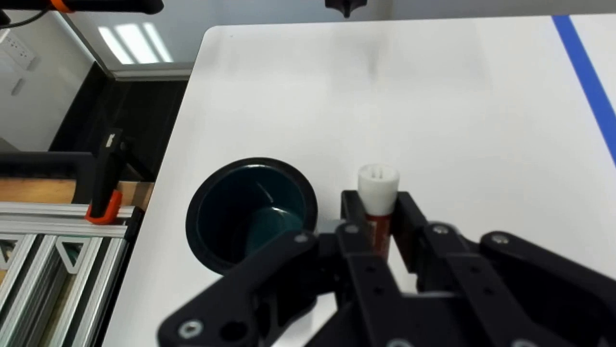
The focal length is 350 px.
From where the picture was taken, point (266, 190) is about 0.336 meters away.
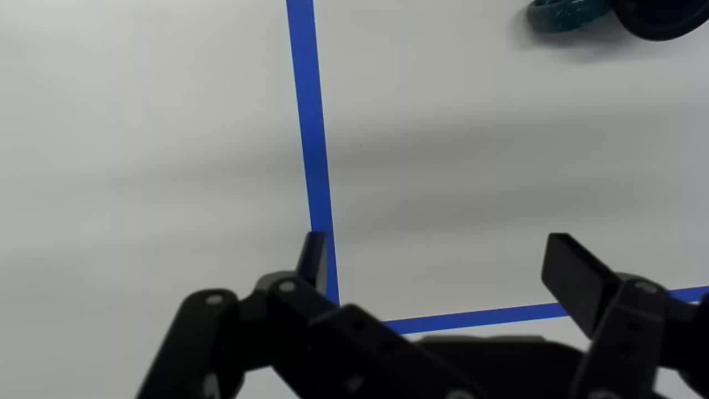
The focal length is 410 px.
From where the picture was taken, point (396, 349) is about 0.084 meters away.
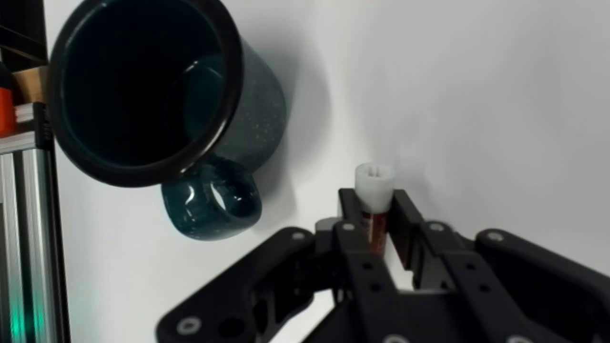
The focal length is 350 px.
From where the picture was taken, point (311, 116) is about 0.238 meters away.
